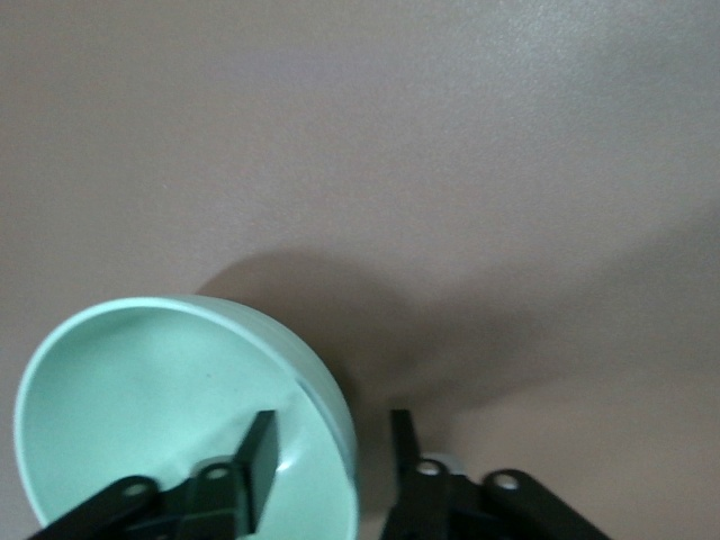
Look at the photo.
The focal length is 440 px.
Prompt: What distance is the spot at [662, 150] from the camera at?
Response: Around 15.2 cm.

Prompt: Estimate the distance that separates the spot at [431, 386] and the spot at [590, 483].
Response: My estimate is 7.6 cm.

Prompt: Give the 3D distance separating the spot at [662, 150] and the spot at [303, 109].
Response: They're about 13.4 cm apart.

